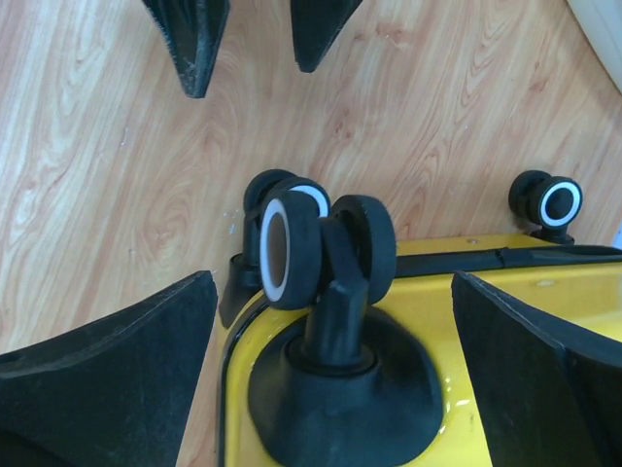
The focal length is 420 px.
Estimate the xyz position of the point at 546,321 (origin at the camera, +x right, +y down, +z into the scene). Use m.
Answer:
(0.047, 0.017, 0.080)

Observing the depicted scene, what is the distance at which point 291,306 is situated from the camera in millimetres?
177

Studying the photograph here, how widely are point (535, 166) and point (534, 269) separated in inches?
7.91

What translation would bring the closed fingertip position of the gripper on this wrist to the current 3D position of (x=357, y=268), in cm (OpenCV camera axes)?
(1.7, -0.2, 3.1)

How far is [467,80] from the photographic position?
38.3cm

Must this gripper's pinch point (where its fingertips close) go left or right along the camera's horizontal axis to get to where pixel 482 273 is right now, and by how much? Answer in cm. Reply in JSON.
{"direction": "right", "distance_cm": 11.5}

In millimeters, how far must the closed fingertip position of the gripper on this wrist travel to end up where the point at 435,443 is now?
106

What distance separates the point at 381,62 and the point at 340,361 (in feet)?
0.878

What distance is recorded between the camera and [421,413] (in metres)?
0.188

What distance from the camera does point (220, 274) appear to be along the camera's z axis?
351mm

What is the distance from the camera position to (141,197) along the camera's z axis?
0.313 m

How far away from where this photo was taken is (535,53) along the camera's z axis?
0.401m

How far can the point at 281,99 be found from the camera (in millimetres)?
328

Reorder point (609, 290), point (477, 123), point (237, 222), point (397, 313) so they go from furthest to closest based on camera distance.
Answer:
point (477, 123)
point (237, 222)
point (609, 290)
point (397, 313)

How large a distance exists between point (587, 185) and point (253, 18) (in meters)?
0.430

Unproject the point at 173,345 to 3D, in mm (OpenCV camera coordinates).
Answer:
(-27, 22, 85)

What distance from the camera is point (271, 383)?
7.38 inches

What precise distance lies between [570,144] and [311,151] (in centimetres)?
31.4

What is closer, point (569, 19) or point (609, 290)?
point (609, 290)

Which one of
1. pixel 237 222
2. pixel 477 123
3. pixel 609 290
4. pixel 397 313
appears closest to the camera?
pixel 397 313

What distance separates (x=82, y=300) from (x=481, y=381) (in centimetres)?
31.3

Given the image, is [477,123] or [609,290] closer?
[609,290]

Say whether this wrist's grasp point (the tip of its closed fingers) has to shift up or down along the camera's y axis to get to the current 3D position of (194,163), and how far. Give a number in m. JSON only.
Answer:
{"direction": "up", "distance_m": 0.070}

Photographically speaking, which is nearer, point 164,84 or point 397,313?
point 397,313

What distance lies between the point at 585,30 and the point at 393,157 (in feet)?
0.802

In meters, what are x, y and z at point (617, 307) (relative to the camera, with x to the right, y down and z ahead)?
(0.196, 0.048, 0.254)

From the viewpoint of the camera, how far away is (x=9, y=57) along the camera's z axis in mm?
263
